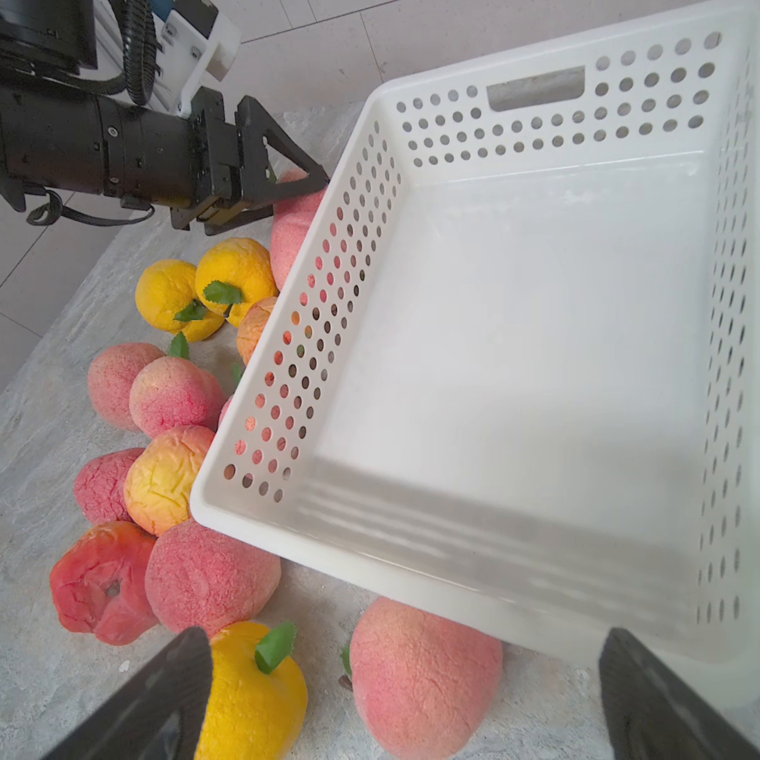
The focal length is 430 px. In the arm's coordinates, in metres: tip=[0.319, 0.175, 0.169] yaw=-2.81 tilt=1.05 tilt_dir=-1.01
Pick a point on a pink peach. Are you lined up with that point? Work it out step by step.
Pink peach: at (424, 678)
Going straight down, the gripper lands at: (514, 665)
Gap right in the image ≈ -0.029 m
Gap up in the image ≈ -0.006 m
Image right, in the arm's axes = (cos(yaw), sin(yaw)) = (cos(-2.81), sin(-2.81)) = (-0.946, -0.326)
Image up, in the arm's axes = (-sin(yaw), cos(yaw)) = (0.326, -0.946)
Move = gap right × image right + gap up × image up = -0.029 × (-0.946, -0.326) + (-0.006) × (0.326, -0.946) = (0.025, 0.015) m
New position = tip + move = (0.319, 0.175) + (0.025, 0.015) = (0.344, 0.190) m
Distance to move = √(0.025² + 0.015²) = 0.029 m
Lined up (within 0.02 m)? 0.029 ≥ 0.02, so no
